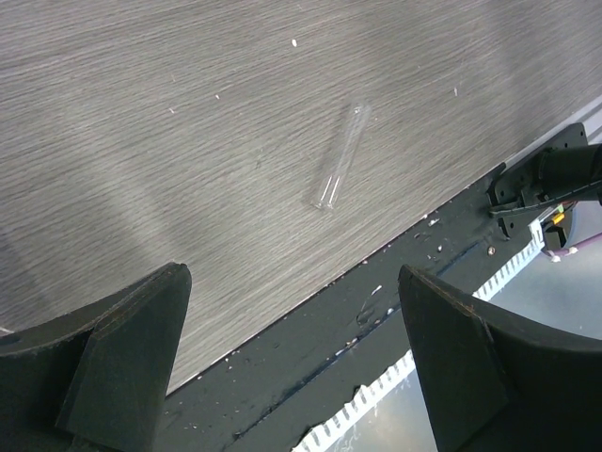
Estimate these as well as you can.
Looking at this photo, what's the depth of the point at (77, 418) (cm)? 7 centimeters
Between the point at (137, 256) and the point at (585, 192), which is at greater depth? the point at (585, 192)
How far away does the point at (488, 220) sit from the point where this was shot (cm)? 41 centimeters
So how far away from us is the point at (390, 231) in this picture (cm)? 35 centimeters
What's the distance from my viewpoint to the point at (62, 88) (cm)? 22 centimeters
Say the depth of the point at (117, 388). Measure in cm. 9 centimeters
